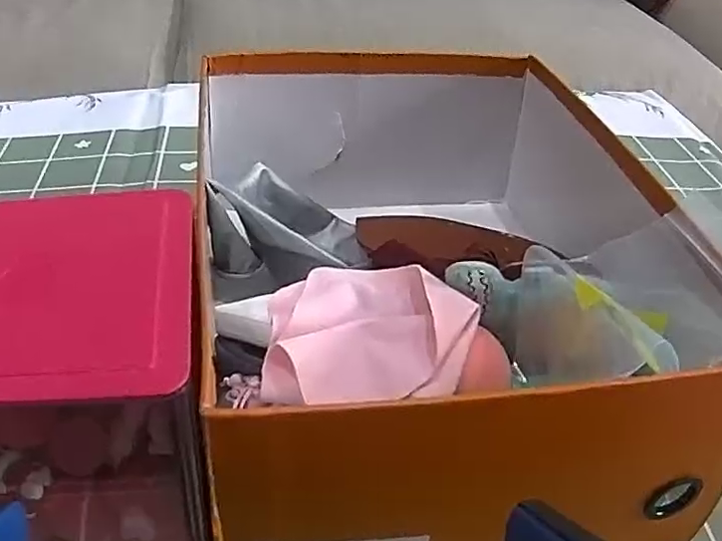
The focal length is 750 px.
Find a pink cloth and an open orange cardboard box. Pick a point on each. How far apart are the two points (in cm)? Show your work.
Pink cloth: pixel (361, 334), depth ~ 28.7 cm
Open orange cardboard box: pixel (440, 452), depth ~ 21.6 cm
Gap in the image plane ~ 3.8 cm
Depth gap = 28.7 - 21.6 = 7.1 cm
Straight-line distance = sqrt(gap in the image plane**2 + depth gap**2) = sqrt(3.8**2 + 7.1**2) = 8.1 cm
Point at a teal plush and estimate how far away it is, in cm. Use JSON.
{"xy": [539, 304], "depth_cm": 27.9}
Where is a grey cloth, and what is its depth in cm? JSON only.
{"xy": [272, 225], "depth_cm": 37.4}
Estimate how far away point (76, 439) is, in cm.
22.7
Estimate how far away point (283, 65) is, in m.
0.422
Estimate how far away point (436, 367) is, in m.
0.271
